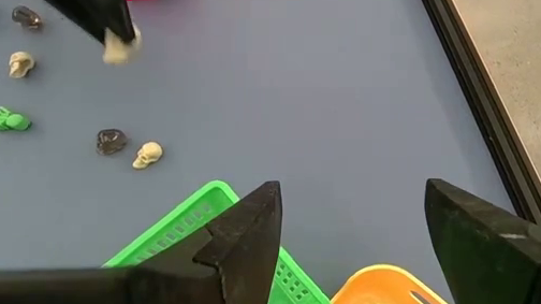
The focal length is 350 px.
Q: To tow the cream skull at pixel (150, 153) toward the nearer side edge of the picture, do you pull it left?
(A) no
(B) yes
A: B
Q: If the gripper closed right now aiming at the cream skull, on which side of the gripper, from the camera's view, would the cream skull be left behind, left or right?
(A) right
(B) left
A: B
